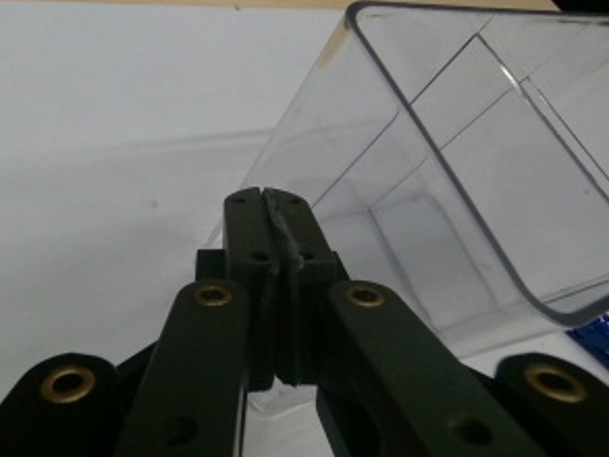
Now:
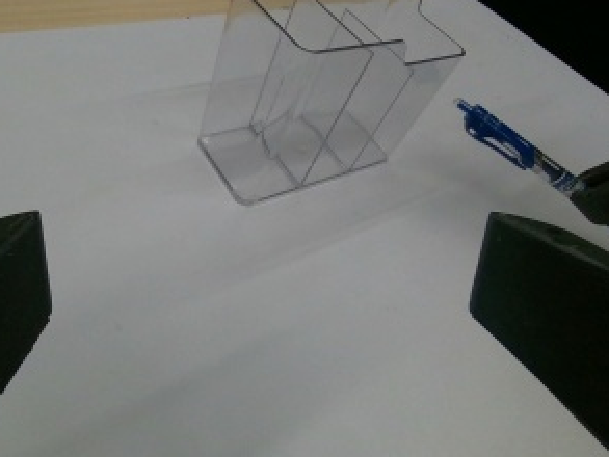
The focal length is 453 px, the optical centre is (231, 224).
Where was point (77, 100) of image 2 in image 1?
[30, 145]
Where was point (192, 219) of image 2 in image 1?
hidden
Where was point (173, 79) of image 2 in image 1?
[200, 119]
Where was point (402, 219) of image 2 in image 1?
hidden
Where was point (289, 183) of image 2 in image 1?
hidden
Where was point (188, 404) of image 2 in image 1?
out of view
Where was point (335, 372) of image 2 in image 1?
out of view
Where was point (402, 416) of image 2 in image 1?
out of view
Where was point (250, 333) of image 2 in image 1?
out of view
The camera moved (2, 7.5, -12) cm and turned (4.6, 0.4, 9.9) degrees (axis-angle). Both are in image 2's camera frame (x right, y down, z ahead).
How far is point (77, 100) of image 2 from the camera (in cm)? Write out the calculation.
Match in image 1: (30, 145)
Lens distortion: small
Corrected for the turn = (30, 145) rotated by (-4.6, -0.4, -9.9) degrees = (20, 217)
Disparity in y = 217 - 100 = 117 px
Pixels from centre = 217 - 224 = -7 px
Depth = (focal length * move down - pixels from centre * move ahead) / disparity = (453 * 7.5 - (-7) * (-12)) / 117 = (3397.5 - 84) / 117 = 3313.5 / 117 = 28.3 cm
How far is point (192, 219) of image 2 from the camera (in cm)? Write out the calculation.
Match in image 1: hidden, so can't triangulate
Depth by eye ≈ 24.8 cm
